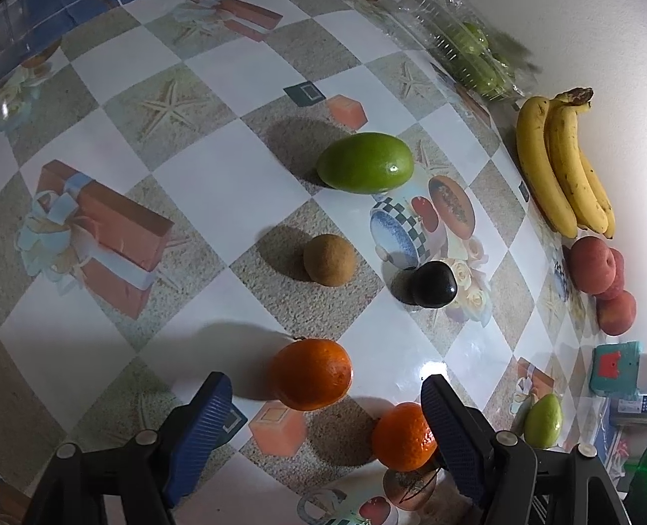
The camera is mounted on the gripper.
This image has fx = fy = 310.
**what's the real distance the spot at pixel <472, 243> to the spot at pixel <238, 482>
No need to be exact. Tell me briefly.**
Around 23 centimetres, point to point.

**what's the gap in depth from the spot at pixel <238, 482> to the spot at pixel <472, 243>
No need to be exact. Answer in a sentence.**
My estimate is 10 centimetres.

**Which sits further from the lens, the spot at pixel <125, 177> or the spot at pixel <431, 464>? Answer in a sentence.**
The spot at pixel <431, 464> lies farther out.

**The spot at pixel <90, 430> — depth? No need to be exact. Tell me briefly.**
Looks like 10 centimetres.

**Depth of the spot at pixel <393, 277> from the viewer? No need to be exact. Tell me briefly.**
About 18 centimetres.

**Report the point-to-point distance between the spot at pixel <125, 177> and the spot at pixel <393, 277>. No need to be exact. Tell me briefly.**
approx 17 centimetres

